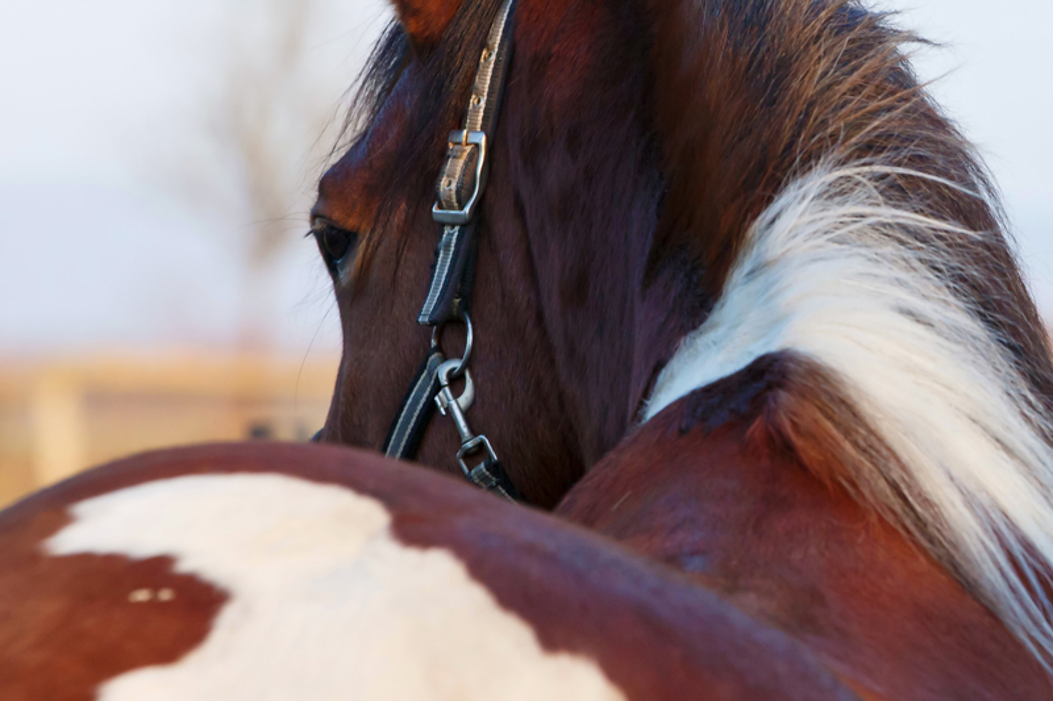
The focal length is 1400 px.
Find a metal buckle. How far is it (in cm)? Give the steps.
Pixel: (478, 187)
Edge pixels: (454, 224), (475, 132)
Size in pixels = sqrt((475 - 454)**2 + (224 - 132)**2) = 94 px
Actual size ~ 5.3 cm
Distance from the camera = focal length * actual size / size in pixels = 1400 * 5.3 / 94 = 78.9 cm
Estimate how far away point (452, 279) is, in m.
0.79
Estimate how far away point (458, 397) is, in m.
0.81
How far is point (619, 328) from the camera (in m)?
0.71
